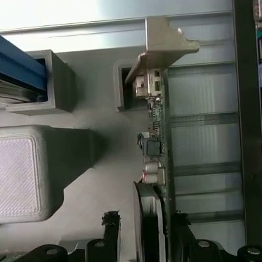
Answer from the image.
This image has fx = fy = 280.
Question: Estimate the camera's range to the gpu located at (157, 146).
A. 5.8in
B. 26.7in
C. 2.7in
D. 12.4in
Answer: A.

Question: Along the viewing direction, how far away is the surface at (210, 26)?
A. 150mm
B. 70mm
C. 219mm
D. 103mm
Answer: C.

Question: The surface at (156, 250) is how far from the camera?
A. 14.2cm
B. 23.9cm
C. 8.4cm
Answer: A.

